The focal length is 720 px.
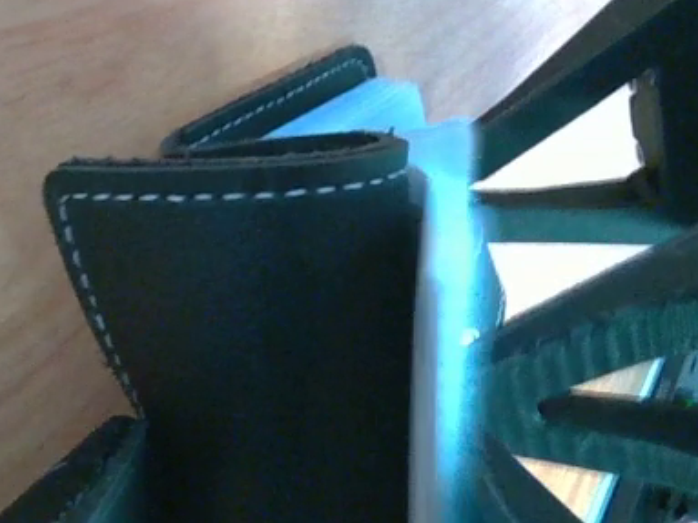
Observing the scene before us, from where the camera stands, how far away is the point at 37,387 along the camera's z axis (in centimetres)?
9.6

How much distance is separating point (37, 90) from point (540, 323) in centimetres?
7.9

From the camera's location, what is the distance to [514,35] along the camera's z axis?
22.4 cm

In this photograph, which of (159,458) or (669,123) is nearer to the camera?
(159,458)

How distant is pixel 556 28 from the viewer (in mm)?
254

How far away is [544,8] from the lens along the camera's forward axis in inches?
9.56

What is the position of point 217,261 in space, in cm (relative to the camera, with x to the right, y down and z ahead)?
(-1.4, 0.0, 7.4)

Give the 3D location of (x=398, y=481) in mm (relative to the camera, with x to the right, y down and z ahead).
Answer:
(6, 26, 87)

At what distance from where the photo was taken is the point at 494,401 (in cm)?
11.3

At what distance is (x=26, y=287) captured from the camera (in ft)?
0.307

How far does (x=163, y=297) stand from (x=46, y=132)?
0.113ft

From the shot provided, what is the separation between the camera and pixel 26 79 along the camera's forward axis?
9.0cm

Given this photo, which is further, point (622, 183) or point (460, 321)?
point (622, 183)

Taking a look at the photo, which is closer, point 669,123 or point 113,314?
point 113,314

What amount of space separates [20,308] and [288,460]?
42mm

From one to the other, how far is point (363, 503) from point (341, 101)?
7.9cm

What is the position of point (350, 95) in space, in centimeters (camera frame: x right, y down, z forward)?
(0.0, -3.3, 14.0)

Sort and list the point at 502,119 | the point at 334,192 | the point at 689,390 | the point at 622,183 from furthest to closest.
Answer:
1. the point at 689,390
2. the point at 622,183
3. the point at 502,119
4. the point at 334,192

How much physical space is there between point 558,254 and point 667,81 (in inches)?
4.65

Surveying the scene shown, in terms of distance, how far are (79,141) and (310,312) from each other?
0.153 feet

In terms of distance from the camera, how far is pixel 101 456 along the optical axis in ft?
0.259

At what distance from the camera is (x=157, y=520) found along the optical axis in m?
0.076

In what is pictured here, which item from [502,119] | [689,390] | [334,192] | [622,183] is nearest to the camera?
[334,192]
